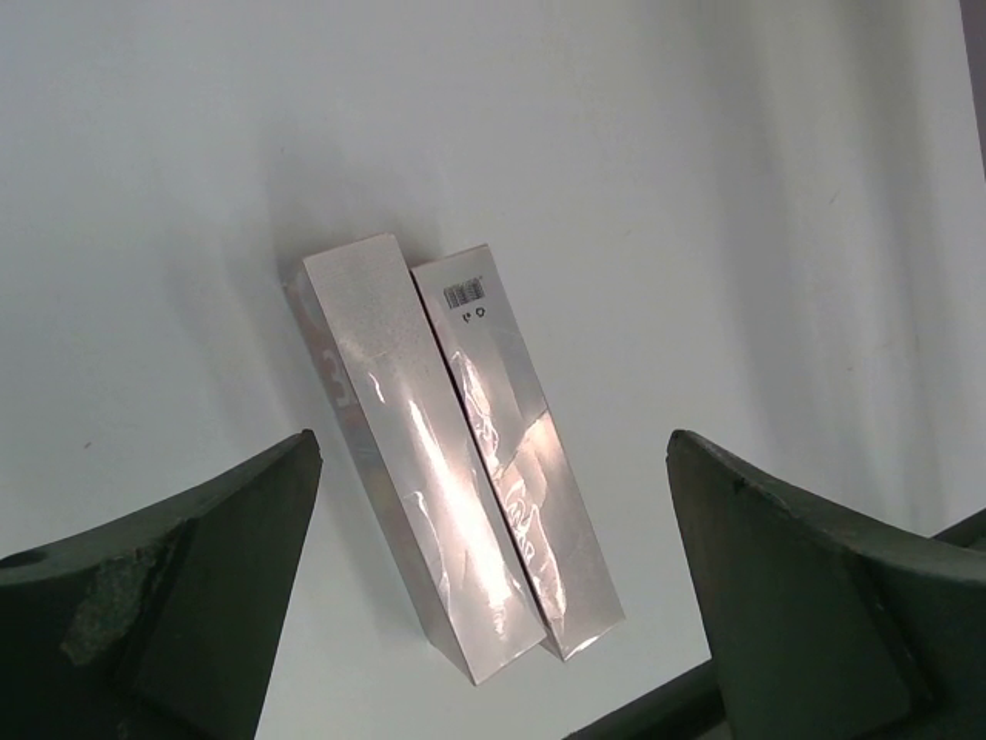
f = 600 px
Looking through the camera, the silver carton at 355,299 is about 9.7 inches away.
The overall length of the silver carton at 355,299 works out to 7.6 inches.
